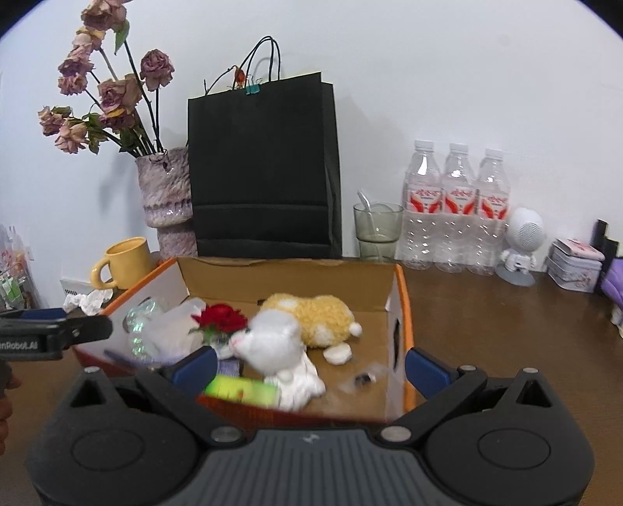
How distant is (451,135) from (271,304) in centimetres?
42.1

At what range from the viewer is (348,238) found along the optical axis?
0.56 metres

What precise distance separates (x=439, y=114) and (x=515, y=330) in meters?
0.37

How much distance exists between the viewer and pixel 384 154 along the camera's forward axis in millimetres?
474

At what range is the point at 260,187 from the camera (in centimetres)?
44.1

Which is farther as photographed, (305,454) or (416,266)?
(416,266)

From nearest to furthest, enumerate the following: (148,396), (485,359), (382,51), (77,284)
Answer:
(148,396)
(485,359)
(382,51)
(77,284)

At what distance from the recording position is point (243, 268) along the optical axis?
1.308ft

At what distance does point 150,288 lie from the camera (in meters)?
0.36

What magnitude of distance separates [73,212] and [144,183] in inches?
23.09

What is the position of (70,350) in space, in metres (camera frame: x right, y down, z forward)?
(-0.372, 0.108, 0.316)

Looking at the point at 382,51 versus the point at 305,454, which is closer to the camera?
the point at 305,454

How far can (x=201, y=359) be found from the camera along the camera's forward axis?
114mm

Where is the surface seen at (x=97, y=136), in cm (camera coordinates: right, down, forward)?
(-42.3, -28.0, 39.7)

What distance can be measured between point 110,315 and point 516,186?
67.6cm

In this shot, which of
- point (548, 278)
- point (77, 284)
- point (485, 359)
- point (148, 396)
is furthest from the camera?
point (77, 284)

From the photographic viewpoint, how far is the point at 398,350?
256 millimetres

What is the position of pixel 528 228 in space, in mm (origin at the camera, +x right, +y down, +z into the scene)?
(371, -88, 391)

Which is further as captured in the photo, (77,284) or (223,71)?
(77,284)

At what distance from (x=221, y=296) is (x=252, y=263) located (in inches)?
3.38

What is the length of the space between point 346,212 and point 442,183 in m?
0.19

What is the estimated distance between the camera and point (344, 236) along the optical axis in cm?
55.8

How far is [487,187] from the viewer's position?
40.3cm
